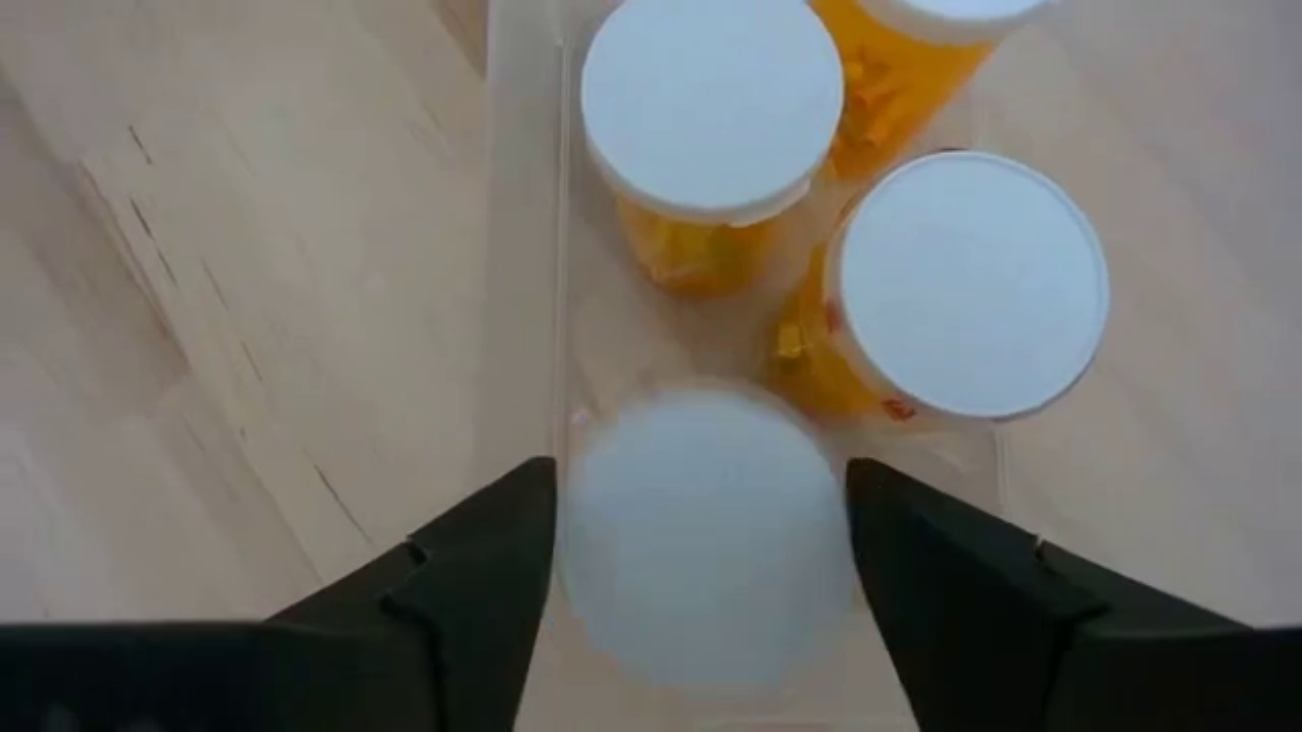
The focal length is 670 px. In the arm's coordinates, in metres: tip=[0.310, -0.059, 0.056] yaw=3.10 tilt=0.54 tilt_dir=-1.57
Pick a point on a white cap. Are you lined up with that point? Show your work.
White cap: pixel (702, 531)
Where the gripper would land: (710, 481)
Error right in the picture ~ -0.003 m
Error up in the picture ~ -0.007 m
Picture right, in the arm's axes = (cos(yaw), sin(yaw)) = (cos(3.10), sin(3.10)) = (-0.999, 0.042)
Picture up, in the arm's axes = (-sin(yaw), cos(yaw)) = (-0.042, -0.999)
Move = error right * picture right + error up * picture up = -0.003 * (-0.999, 0.042) + (-0.007) * (-0.042, -0.999) = (0.003, 0.007) m
New position = tip + move = (0.310, -0.059) + (0.003, 0.007) = (0.313, -0.052) m
Distance to move = sqrt(0.003**2 + 0.007**2) = 0.008 m
Lined up (within 0.02 m)? 0.008 < 0.02, so yes
